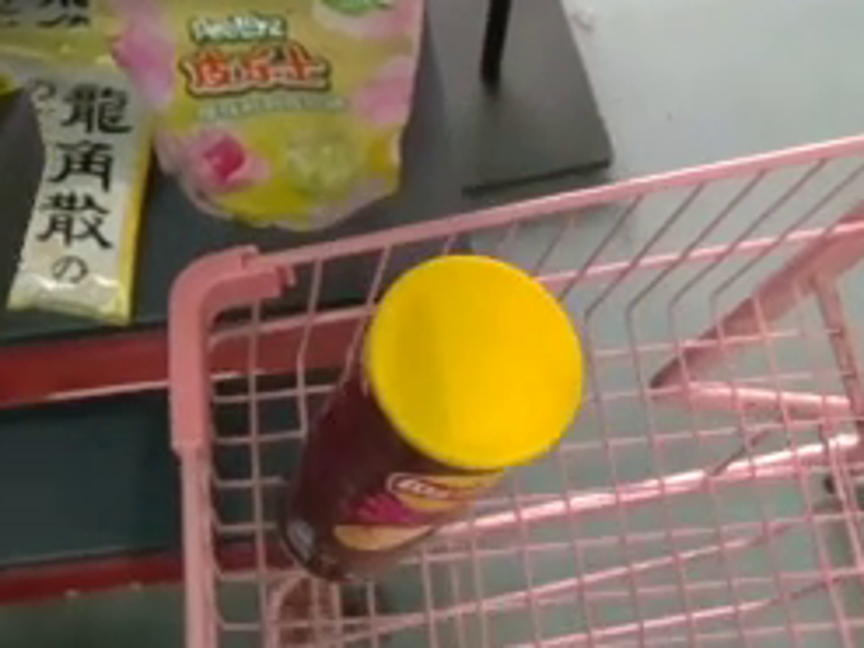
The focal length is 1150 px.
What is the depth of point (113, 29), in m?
0.58
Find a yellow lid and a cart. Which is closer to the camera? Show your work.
Yellow lid: at (473, 341), depth ≈ 34.8 cm
Cart: at (753, 590), depth ≈ 105.5 cm
Comparison: 34.8 < 105.5
Answer: yellow lid
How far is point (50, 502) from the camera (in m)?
0.98
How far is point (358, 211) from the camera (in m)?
0.69
